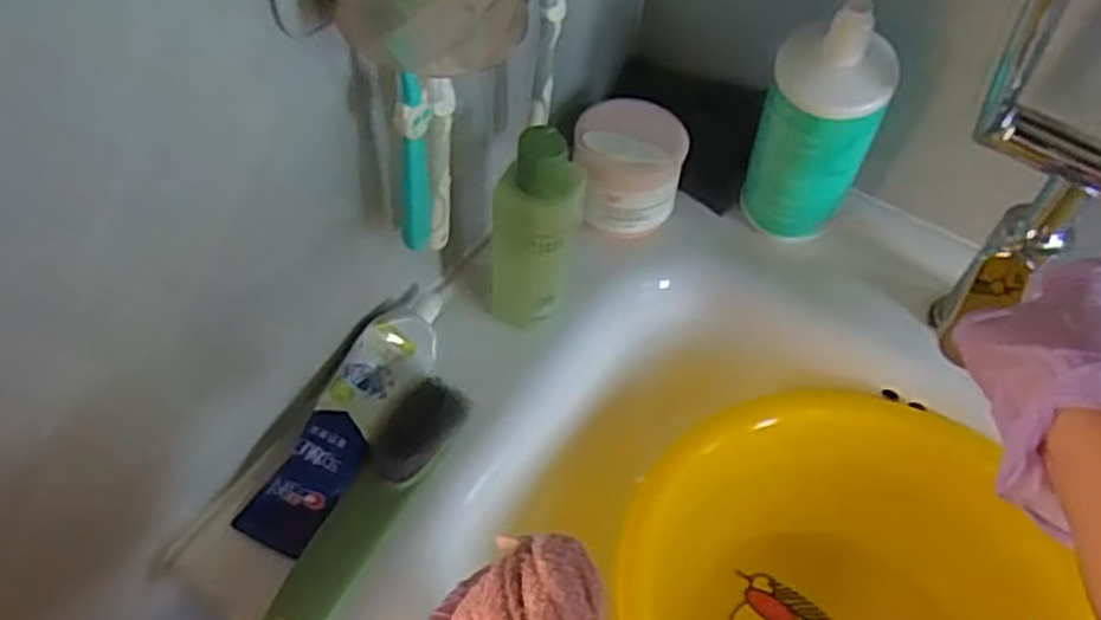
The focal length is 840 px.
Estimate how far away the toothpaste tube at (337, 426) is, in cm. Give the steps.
Endpoints: (433, 294), (260, 545)
Physical size: about 17.5 cm
Size in pixels = sqrt((433 - 260)^2 + (545 - 294)^2) = 305 px
Depth = focal length * physical size / size in pixels = 840 * 17.5 / 305 = 48.2 cm
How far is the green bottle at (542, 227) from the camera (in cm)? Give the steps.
Endpoints: (548, 125), (520, 328)
Physical size: about 11.8 cm
Size in pixels = sqrt((548 - 520)^2 + (328 - 125)^2) = 205 px
Depth = focal length * physical size / size in pixels = 840 * 11.8 / 205 = 48.4 cm
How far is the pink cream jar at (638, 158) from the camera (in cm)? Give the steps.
Endpoints: (629, 97), (629, 235)
Physical size: about 9.4 cm
Size in pixels = 235 - 97 = 138 px
Depth = focal length * physical size / size in pixels = 840 * 9.4 / 138 = 57.2 cm
